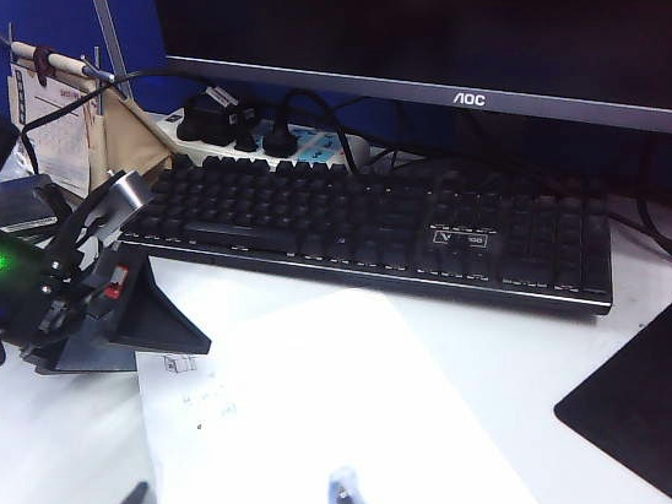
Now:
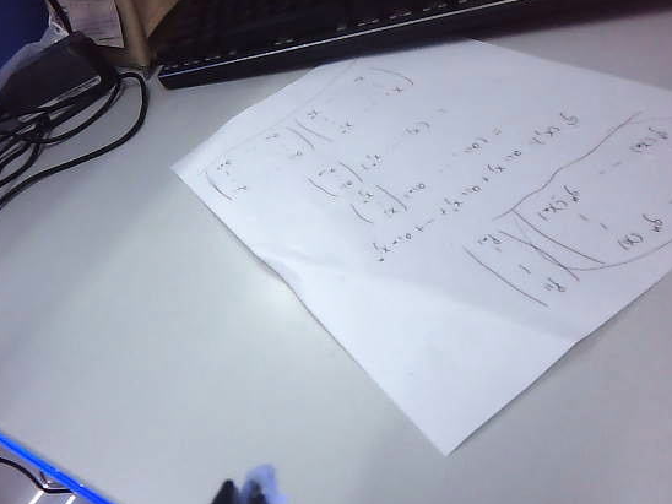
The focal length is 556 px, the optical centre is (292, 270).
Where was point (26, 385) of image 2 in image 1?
out of view
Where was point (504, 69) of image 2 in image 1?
[414, 333]
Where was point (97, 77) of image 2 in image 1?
[53, 218]
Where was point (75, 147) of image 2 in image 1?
hidden
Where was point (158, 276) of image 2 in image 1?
[102, 473]
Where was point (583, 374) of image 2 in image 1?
out of view
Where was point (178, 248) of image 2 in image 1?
[124, 445]
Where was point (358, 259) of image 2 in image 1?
[287, 499]
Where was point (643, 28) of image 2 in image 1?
[515, 327]
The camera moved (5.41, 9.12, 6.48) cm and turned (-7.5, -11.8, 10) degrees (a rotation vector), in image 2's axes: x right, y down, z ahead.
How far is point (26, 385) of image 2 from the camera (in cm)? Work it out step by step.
Match in image 1: out of view, so can't triangulate
Estimated depth ≈ 30.4 cm
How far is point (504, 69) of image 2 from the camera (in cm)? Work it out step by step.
Match in image 1: (414, 333)
Lens distortion: small
With the camera's turn undone = (414, 333) rotated by (7.5, 11.8, -10) degrees = (544, 228)
Shift in y = 228 − 69 = 159 px
Pixels from centre = 228 − 270 = -42 px
Depth = (focal length × move down − pixels from centre × move ahead) ÷ shift = (556 × 9.12 − (-42) × 6.48) ÷ 159 = (5070.72 − (-272.16)) ÷ 159 = 5342.88 ÷ 159 = 33.6 cm
